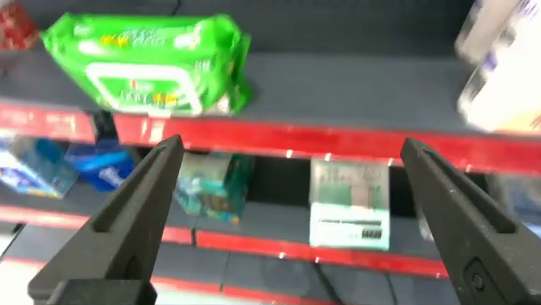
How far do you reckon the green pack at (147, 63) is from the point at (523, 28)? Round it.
33 cm.
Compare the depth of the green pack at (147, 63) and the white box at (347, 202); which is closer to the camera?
The green pack.
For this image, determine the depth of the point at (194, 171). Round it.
56 cm.
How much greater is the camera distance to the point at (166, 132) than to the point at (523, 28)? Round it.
14 cm.
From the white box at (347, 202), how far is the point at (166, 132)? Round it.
42 cm.
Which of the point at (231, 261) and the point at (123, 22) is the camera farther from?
The point at (231, 261).
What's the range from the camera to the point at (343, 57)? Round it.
41 cm.
